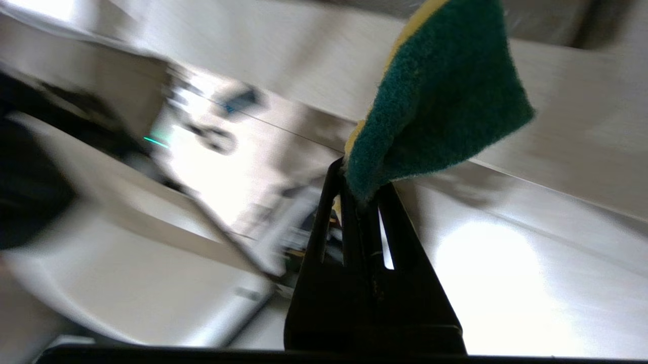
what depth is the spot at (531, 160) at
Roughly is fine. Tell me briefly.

Estimated at 26 centimeters.

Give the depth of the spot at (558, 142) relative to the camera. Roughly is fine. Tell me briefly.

About 25 centimeters from the camera.

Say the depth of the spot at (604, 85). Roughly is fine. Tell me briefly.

24 centimeters from the camera.

